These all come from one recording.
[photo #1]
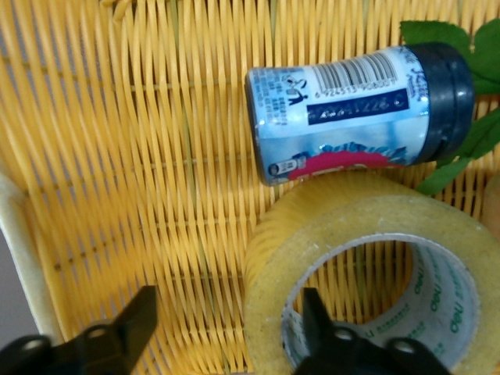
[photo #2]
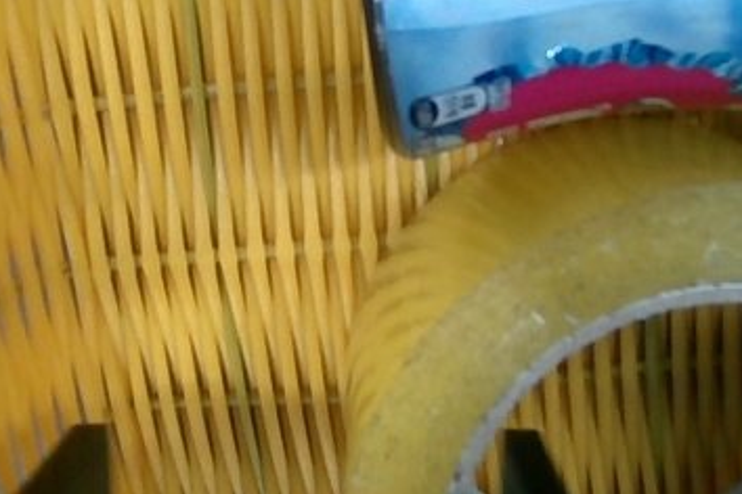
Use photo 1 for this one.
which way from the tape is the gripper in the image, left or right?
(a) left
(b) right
(a)

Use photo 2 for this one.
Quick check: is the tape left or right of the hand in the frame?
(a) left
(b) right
(b)

